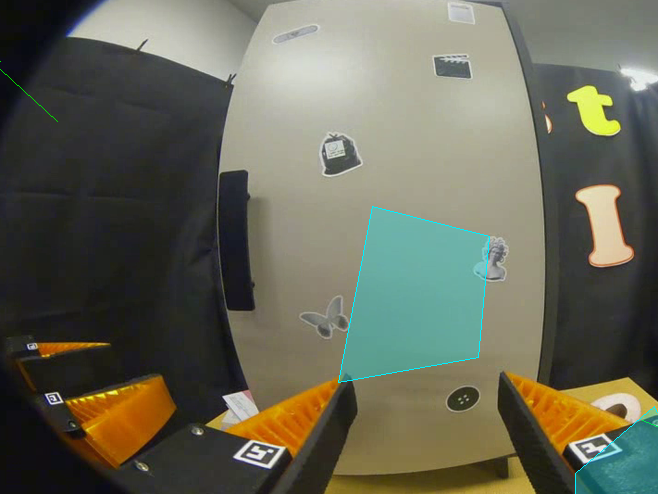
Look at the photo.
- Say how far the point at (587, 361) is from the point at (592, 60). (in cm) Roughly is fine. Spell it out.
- One hundred thirty-five centimetres.
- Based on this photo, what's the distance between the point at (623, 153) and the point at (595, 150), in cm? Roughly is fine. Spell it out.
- Eleven centimetres.
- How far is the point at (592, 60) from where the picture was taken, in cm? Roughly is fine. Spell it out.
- Sixty-one centimetres.
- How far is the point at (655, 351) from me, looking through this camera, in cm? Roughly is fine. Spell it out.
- Thirty-nine centimetres.
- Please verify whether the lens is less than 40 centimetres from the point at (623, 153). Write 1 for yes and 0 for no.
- 0
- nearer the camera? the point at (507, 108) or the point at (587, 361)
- The point at (507, 108).
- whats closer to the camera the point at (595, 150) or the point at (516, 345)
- The point at (516, 345).
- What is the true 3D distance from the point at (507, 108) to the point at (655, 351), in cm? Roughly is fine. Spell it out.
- Ninety-two centimetres.
